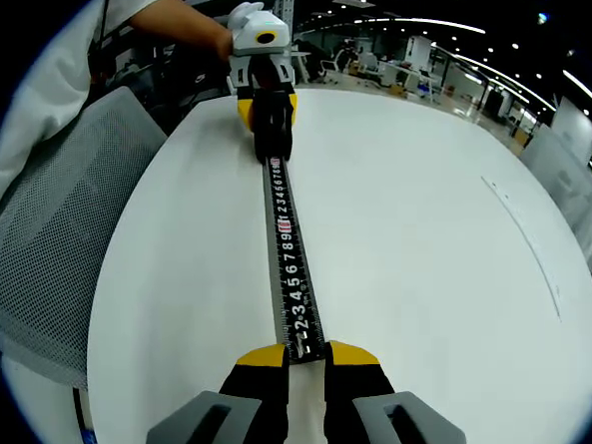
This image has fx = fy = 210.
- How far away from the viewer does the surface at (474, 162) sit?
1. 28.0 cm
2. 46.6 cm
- 1.
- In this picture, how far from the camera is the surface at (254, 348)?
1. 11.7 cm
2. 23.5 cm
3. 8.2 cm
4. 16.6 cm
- 1.
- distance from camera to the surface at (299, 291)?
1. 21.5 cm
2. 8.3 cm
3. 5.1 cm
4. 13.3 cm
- 4.
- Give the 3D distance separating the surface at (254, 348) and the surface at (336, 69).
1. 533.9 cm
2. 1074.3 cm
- 1.
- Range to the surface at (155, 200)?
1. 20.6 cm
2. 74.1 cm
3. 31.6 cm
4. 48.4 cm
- 1.
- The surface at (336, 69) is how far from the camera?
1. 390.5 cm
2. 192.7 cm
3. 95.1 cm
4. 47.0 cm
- 1.
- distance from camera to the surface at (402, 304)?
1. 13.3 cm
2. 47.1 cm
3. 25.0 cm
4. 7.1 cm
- 1.
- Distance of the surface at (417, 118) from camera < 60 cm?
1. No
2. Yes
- 2.
